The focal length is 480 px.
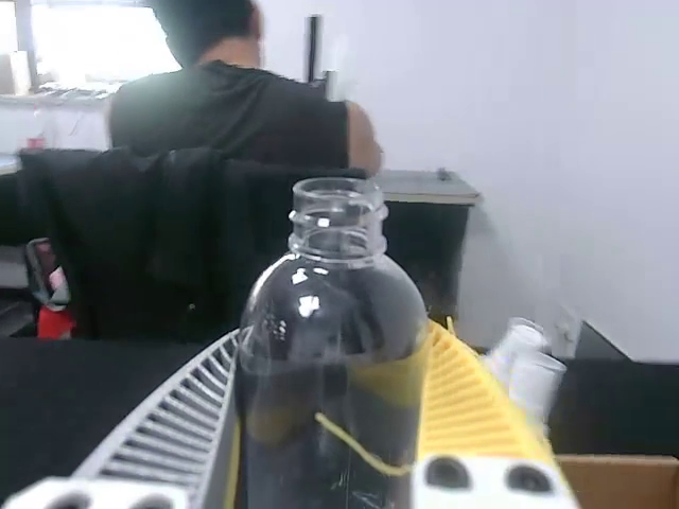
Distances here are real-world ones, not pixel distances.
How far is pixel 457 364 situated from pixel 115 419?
1.169ft

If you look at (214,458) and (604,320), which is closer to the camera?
(214,458)

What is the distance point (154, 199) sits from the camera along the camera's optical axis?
25.66 inches

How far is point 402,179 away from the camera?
1.680 metres

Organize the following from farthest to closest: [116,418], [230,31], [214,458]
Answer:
[230,31] > [116,418] > [214,458]

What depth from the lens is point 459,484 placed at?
0.251ft

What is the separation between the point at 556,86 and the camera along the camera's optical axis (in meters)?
1.543

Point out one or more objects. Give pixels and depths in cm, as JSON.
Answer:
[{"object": "bottle", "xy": [338, 276], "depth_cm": 9.9}]

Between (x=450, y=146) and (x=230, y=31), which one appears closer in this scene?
(x=230, y=31)

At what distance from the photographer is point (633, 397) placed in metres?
0.458

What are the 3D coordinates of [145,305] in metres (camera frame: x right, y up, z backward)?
(-0.268, -0.086, -0.719)

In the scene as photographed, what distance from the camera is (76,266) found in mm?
682

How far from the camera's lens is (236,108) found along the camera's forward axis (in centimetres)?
80.8

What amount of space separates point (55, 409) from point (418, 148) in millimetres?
1491

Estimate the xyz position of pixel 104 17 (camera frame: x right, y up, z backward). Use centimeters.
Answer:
(-88.6, 92.3, -193.5)

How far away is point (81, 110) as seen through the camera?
188.8 centimetres

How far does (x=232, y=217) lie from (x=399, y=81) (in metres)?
1.169

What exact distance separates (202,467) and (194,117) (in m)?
0.801
